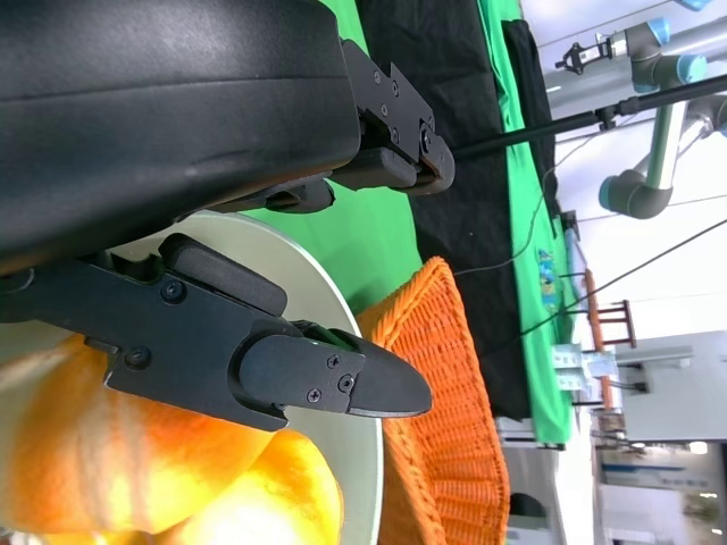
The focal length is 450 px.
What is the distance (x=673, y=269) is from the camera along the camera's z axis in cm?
185.7

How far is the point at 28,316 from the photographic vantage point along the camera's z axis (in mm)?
70

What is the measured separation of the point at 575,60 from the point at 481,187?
0.707 meters

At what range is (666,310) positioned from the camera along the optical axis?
1.928 meters

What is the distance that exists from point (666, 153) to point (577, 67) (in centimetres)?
35.1

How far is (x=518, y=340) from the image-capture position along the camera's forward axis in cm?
93.3

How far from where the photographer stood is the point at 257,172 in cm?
7.4

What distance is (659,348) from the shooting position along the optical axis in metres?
1.413

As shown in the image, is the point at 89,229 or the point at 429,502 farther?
the point at 429,502

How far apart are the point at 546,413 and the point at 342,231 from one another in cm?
74.1

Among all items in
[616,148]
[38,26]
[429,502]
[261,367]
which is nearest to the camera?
[38,26]

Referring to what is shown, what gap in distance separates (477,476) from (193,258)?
0.473 meters

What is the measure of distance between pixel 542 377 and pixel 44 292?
98.7cm

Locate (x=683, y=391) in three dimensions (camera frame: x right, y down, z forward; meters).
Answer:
(0.908, 0.341, 1.276)

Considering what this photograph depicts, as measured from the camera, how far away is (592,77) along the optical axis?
146.3 cm

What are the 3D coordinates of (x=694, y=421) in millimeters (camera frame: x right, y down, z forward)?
(863, 394, 1170)

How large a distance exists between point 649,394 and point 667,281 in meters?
0.792

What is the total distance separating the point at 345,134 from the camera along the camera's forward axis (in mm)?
88

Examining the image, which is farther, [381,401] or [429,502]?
[429,502]

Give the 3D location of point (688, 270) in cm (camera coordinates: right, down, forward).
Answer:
(132.8, -1.3, 183.5)

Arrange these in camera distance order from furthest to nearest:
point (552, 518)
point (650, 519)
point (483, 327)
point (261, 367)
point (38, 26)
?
point (650, 519) > point (552, 518) > point (483, 327) > point (261, 367) > point (38, 26)

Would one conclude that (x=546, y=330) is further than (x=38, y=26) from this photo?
Yes

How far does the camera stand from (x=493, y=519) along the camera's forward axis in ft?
1.494
